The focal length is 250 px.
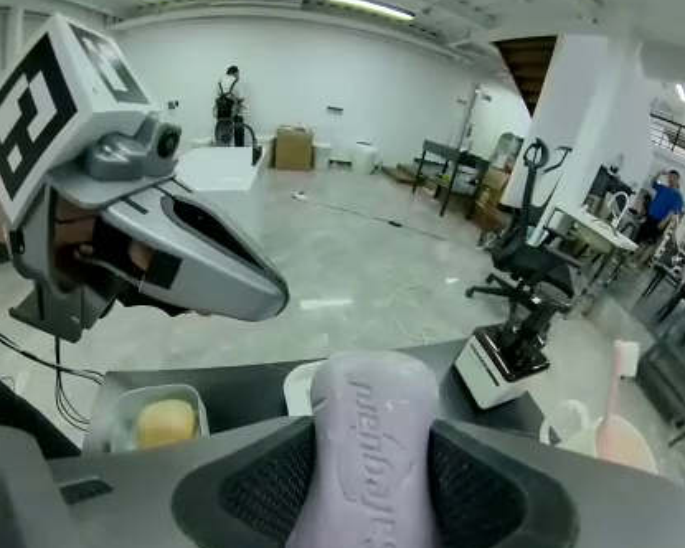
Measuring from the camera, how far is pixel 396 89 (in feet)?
13.709

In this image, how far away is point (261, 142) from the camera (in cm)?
396.4

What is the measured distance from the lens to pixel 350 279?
5.591ft

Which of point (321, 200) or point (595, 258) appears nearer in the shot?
point (595, 258)

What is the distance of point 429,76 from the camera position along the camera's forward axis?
4028 mm

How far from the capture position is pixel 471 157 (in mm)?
2795

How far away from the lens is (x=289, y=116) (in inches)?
169.61

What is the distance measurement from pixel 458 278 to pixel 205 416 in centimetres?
200.7

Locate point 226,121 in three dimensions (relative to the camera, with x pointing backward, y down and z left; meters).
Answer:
(-3.479, -2.358, 1.811)

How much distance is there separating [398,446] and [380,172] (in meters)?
5.274

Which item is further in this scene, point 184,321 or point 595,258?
point 595,258

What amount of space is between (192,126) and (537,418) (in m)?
5.760

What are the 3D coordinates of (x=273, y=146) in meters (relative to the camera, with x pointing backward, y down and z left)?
(-4.066, -2.183, 1.207)

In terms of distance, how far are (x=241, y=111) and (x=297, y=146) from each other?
48.65 inches

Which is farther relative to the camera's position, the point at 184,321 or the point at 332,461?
the point at 184,321

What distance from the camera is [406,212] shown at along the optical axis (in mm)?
3045

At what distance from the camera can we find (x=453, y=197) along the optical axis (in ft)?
11.772

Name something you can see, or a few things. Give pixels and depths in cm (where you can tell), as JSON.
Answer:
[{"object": "yellow rounded block", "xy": [167, 421], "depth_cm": 15.9}, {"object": "small clear tray", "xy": [129, 426]}]
